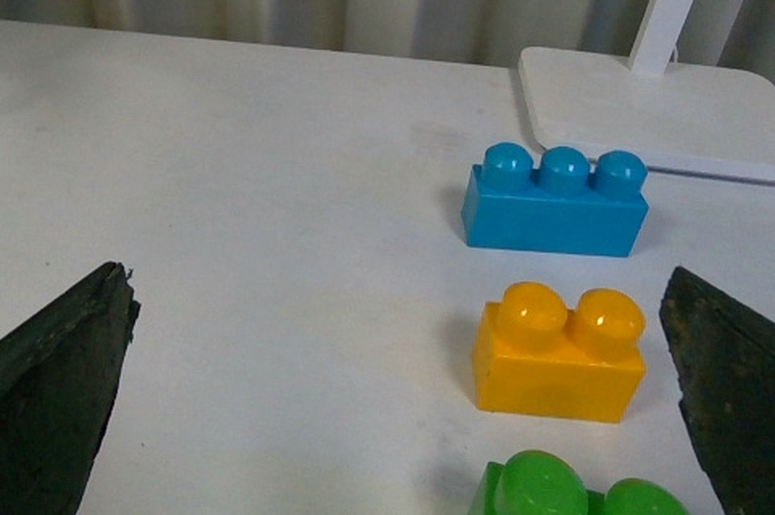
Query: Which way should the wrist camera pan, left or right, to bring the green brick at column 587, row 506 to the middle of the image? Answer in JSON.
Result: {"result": "right"}
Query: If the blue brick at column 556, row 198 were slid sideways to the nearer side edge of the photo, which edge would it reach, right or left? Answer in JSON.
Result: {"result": "right"}
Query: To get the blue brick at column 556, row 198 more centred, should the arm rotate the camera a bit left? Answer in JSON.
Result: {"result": "no"}
